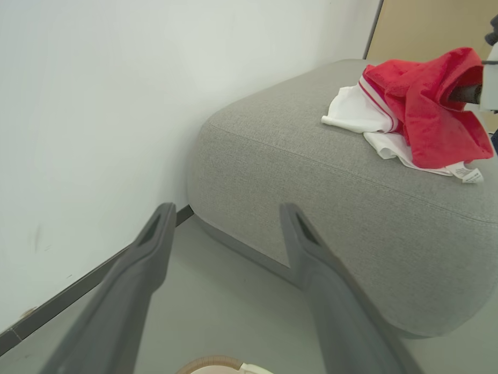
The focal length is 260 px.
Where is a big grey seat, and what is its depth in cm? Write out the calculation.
Pixel: (319, 191)
Endpoints: (229, 104), (491, 296)
Size in pixels = sqrt((491 - 229)^2 + (296 - 104)^2) = 325 px
Physical size: about 51.0 cm
Depth = focal length * physical size / size in pixels = 260 * 51.0 / 325 = 40.8 cm
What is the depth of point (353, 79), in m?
0.695
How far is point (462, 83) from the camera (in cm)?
32.4
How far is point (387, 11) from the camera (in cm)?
147.4
